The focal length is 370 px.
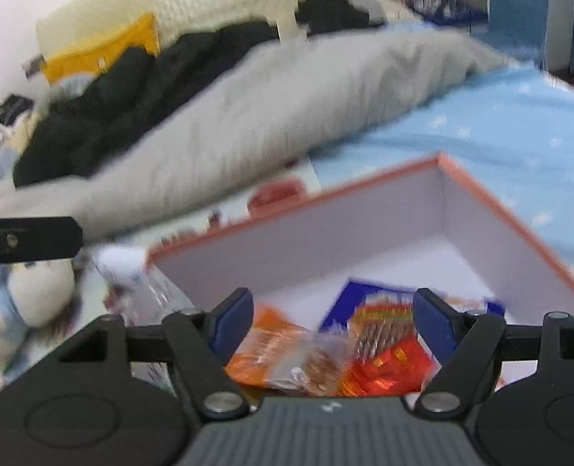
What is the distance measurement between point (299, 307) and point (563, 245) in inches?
12.96

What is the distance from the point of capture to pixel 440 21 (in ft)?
4.695

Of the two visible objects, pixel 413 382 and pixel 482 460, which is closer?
pixel 482 460

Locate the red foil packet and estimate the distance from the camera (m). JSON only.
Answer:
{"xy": [387, 367], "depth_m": 0.295}

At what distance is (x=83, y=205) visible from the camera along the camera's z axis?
0.590 m

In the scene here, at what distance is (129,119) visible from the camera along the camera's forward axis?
722 mm

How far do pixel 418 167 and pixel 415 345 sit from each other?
191 mm

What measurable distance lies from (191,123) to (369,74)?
351mm

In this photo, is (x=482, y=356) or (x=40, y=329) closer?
(x=482, y=356)

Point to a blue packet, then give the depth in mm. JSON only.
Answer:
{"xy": [362, 297], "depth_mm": 401}

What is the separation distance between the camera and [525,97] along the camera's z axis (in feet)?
2.046

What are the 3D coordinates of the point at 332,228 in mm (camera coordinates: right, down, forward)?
(50, -5, 406)

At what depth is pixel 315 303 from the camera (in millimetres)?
421

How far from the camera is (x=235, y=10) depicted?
1.590 metres

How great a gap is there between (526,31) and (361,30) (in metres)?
0.798

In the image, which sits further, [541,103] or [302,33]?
[302,33]

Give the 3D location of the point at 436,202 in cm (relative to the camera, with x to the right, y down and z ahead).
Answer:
(17.3, -3.5, 40.7)

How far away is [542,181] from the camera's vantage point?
0.442 meters

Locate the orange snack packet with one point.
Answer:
[277, 352]

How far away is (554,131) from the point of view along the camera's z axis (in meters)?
0.525
